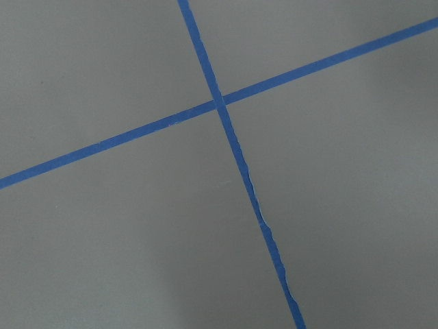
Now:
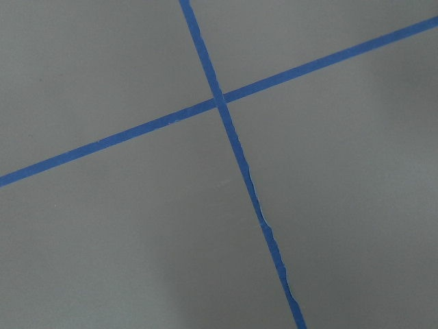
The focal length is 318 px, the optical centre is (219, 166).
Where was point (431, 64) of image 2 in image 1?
[428, 66]
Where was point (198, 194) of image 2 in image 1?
[197, 195]
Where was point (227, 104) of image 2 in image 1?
[226, 106]
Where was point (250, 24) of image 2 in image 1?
[248, 27]
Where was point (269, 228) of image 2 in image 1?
[269, 228]
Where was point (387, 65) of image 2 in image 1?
[385, 67]
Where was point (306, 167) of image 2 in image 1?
[304, 168]
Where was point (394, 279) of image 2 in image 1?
[392, 279]
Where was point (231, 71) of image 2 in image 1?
[230, 73]
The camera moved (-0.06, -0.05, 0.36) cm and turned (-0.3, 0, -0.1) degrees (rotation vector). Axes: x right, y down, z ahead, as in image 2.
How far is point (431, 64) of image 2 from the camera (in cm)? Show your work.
Match in image 1: (428, 66)
Lens distortion: small
With the camera's turn undone = (428, 66) rotated by (0.3, 0, 0.1) degrees = (429, 65)
Parallax in x = 429 - 431 = -2 px, too small to triangulate
Estimated depth: about 33.4 cm
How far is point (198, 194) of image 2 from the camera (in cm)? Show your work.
Match in image 1: (197, 195)
Lens distortion: small
With the camera's turn undone = (197, 195) rotated by (0.3, 0, 0.1) degrees = (197, 193)
Parallax in x = 197 - 198 = -1 px, too small to triangulate
Estimated depth: about 33.8 cm
